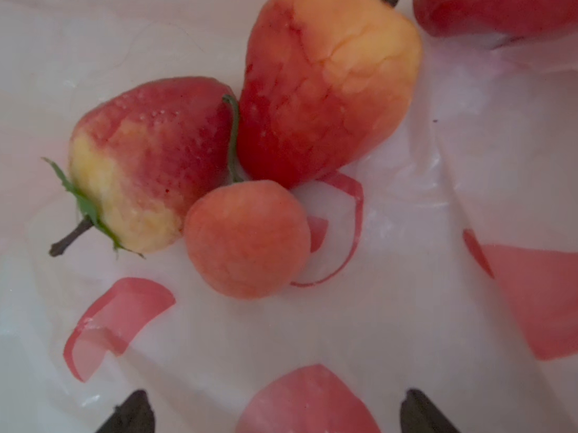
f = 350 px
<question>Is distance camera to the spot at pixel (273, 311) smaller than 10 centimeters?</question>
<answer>No</answer>
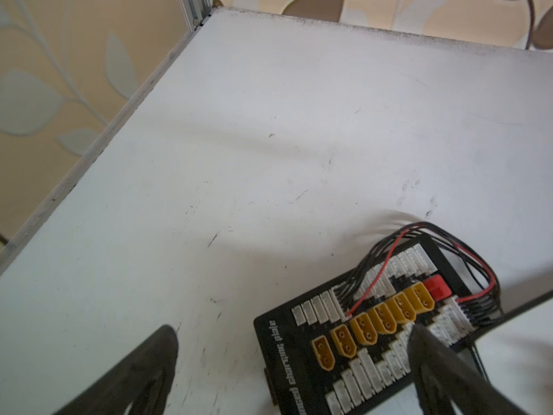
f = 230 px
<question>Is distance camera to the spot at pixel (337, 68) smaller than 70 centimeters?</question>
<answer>Yes</answer>
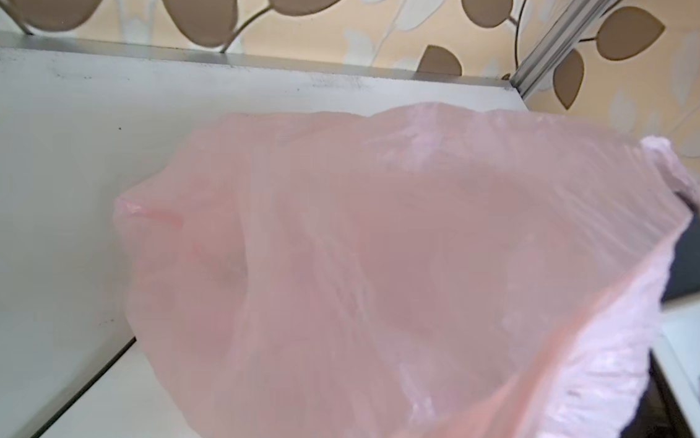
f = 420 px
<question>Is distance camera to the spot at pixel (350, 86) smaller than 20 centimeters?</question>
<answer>No</answer>
